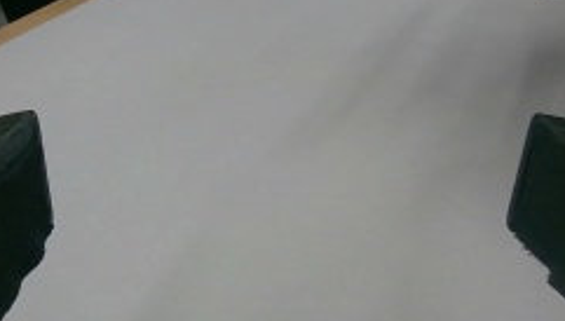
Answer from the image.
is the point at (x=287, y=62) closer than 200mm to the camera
no
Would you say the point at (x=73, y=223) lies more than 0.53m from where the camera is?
no
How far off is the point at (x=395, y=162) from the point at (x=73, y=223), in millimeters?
163
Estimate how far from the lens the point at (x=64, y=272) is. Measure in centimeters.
21.9
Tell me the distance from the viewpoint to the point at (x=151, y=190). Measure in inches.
10.2
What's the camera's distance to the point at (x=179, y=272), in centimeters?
21.4
